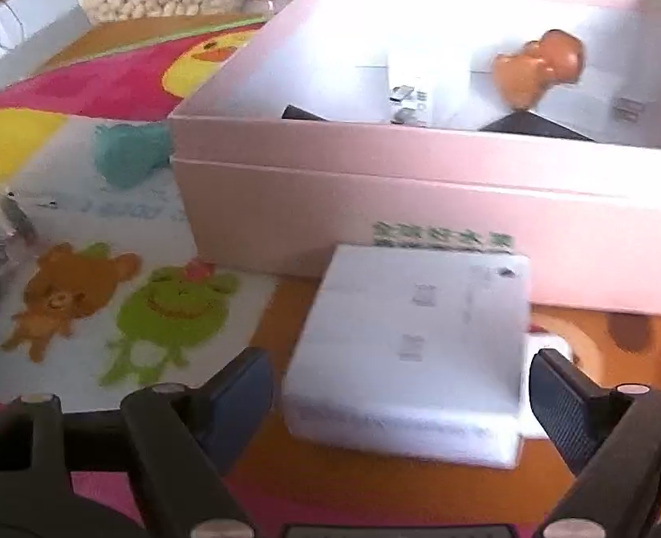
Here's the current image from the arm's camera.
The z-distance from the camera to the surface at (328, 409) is 5.8 in.
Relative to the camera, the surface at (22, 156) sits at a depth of 13.2 in.
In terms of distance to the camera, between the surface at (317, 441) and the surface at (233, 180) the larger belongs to the surface at (233, 180).
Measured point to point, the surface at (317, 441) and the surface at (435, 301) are 2.1 in apart.
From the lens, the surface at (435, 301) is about 6.7 in away.
